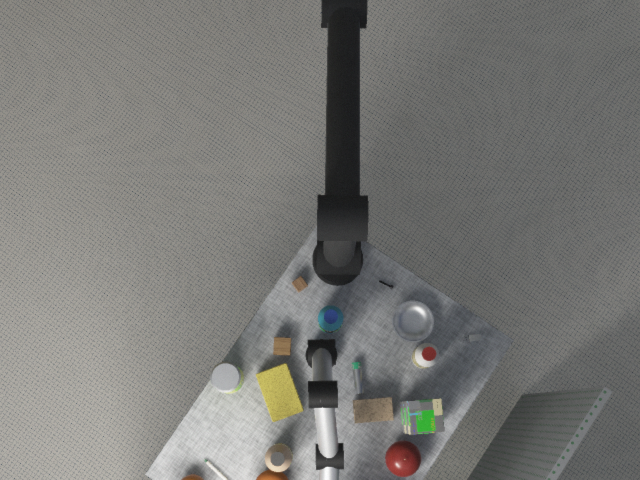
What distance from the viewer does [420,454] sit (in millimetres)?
2542

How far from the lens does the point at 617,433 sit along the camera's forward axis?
137.63 inches

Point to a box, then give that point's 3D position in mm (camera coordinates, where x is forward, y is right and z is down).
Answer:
(422,416), at (2382, 209, 360)

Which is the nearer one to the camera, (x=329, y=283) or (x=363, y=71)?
(x=329, y=283)

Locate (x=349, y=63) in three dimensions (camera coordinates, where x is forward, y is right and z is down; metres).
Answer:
(2.329, 0.059, -0.352)

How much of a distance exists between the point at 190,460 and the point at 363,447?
1.261 feet

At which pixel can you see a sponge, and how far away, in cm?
(279, 392), 256.6 cm

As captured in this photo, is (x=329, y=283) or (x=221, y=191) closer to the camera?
(x=329, y=283)

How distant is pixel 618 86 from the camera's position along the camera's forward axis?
3654mm

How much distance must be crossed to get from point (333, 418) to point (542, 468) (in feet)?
1.769

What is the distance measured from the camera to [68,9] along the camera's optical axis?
3.685 meters

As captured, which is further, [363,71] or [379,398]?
[363,71]

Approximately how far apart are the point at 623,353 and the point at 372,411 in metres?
1.259

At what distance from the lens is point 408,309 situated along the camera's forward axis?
2.628 metres

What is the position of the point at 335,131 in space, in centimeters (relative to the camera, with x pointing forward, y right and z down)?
(225.3, 3.0, -21.0)

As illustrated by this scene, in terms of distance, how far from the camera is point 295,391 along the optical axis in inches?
101.03

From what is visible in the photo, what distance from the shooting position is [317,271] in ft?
8.267

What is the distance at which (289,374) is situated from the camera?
2.572 metres

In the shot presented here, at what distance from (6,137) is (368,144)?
44.28 inches
